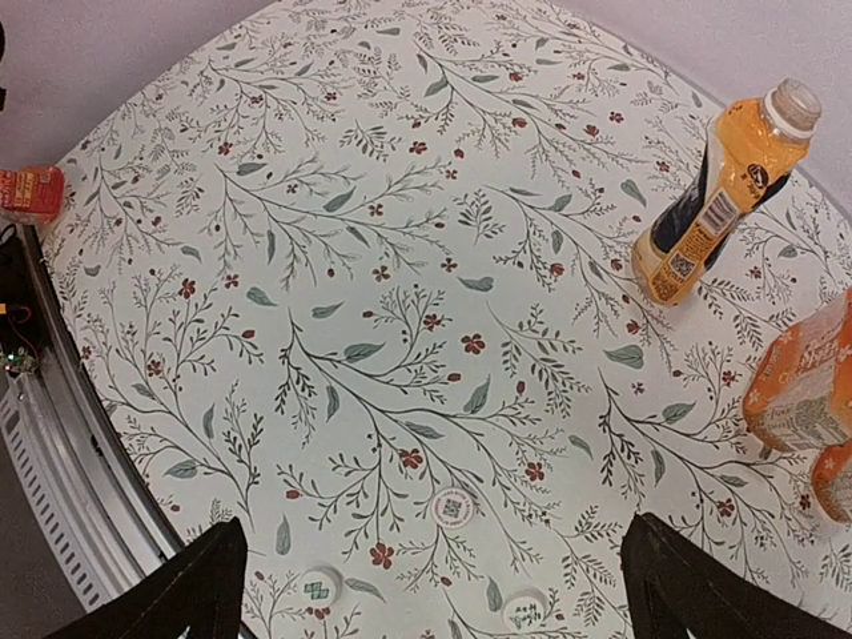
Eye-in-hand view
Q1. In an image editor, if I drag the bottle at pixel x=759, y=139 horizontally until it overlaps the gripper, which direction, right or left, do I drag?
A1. left

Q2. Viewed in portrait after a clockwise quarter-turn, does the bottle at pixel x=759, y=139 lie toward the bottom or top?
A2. bottom

